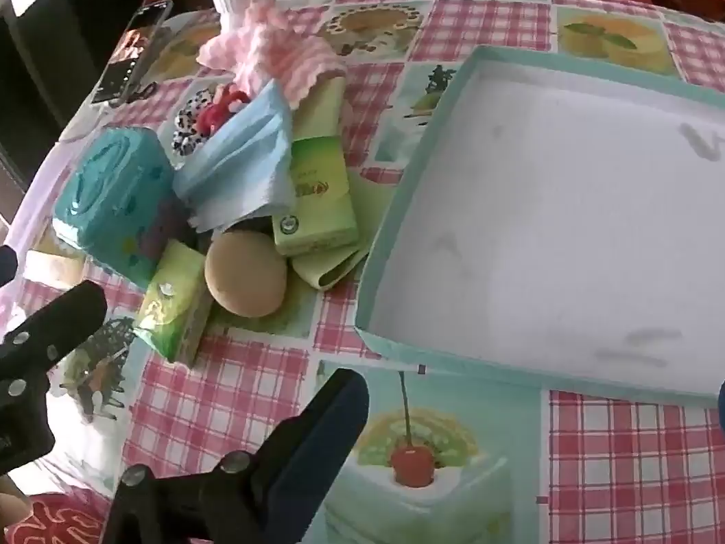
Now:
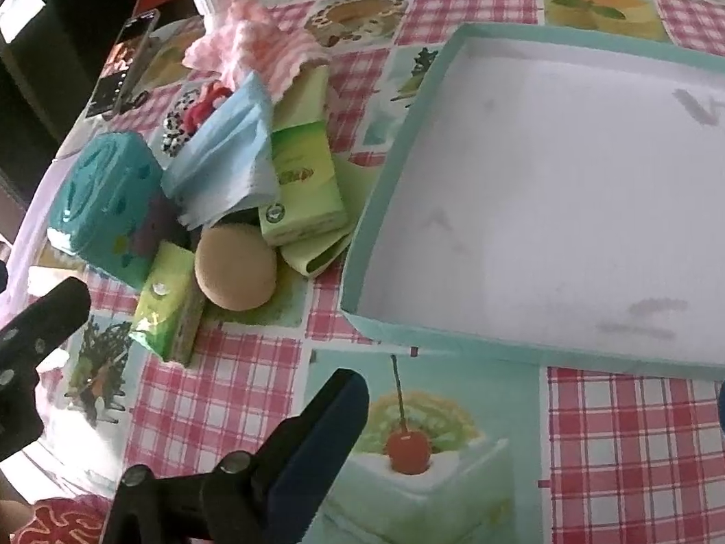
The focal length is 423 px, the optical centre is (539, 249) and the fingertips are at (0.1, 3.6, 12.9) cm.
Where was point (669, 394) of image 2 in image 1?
[662, 420]
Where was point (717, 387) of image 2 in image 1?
[708, 410]
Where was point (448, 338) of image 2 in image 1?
[454, 360]
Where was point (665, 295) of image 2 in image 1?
[660, 325]
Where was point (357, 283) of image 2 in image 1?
[368, 301]
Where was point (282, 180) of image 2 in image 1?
[298, 193]
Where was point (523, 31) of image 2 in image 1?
[536, 57]
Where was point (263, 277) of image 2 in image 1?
[273, 287]
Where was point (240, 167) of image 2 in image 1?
[257, 177]
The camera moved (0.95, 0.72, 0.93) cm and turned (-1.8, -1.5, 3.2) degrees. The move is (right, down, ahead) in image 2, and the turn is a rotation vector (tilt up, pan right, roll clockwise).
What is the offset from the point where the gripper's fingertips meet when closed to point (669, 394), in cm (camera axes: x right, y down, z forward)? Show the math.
In image 1: (662, 420)
Lens distortion: too large to triangulate
Depth ≈ 18.2 cm
Right of the camera ≈ 6.0 cm
Down from the camera ≈ 6.8 cm
Offset = (right, down, depth) - fingertips = (6.0, 6.8, 18.2) - (0.1, 3.6, 12.9) = (5.9, 3.2, 5.3) cm
Between the fingers? no
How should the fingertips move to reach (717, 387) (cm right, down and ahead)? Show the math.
In image 1: (708, 410)
Lens distortion: too large to triangulate
Depth ≈ 18.4 cm
Right of the camera ≈ 8.6 cm
Down from the camera ≈ 6.7 cm
Offset = (right, down, depth) - fingertips = (8.6, 6.7, 18.4) - (0.1, 3.6, 12.9) = (8.5, 3.1, 5.5) cm
Between the fingers? no
